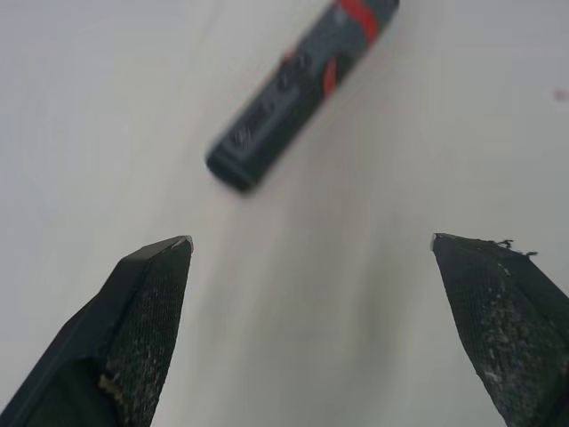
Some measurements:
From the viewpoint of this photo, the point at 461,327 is 8.7 cm away.
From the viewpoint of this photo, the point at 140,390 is 6.6 cm away.
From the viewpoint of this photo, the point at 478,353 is 7.9 cm away.
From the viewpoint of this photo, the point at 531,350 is 6.3 cm away.
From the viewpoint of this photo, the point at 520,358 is 6.5 cm away.
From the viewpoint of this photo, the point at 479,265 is 7.8 cm away.
